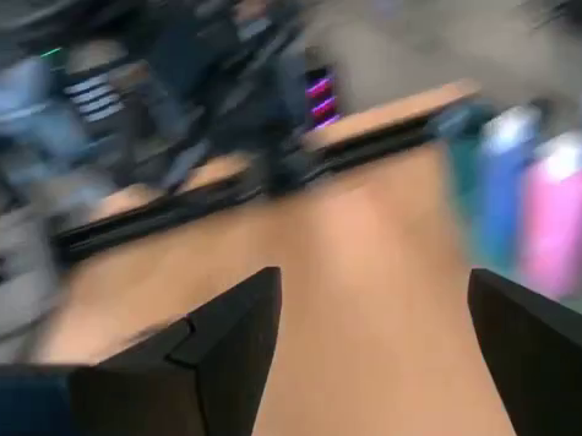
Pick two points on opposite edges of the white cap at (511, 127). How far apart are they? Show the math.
Real span ≈ 3.1 cm
Edges: (504, 112), (519, 144)
Span in pixels = √((519 − 504)² + (144 − 112)²) = 35 px
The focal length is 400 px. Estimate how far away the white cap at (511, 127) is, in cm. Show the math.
Distance from the camera = focal length × real span ÷ span in pixels = 400 × 3.1 ÷ 35 = 35.4 cm
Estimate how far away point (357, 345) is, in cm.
39.6
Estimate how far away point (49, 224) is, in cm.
59.7
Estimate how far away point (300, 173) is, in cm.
63.4
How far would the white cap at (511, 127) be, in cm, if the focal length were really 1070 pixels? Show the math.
Distance from the camera = focal length × real span ÷ span in pixels = 1070 × 3.1 ÷ 35 = 94.8 cm
